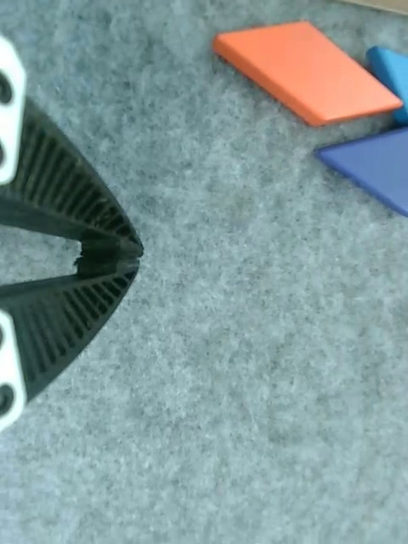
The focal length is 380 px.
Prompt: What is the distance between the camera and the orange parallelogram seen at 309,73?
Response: Approximately 0.137 metres.

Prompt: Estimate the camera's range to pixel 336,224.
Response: Approximately 0.152 metres.

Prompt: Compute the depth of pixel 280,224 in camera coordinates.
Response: Approximately 0.147 metres.

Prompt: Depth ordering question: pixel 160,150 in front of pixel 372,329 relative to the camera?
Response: Yes.

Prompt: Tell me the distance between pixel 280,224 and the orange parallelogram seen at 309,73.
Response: Approximately 0.054 metres.

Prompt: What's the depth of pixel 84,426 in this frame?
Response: Approximately 0.139 metres.

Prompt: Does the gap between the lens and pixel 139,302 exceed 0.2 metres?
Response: No.

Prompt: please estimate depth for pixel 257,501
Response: Approximately 0.154 metres.

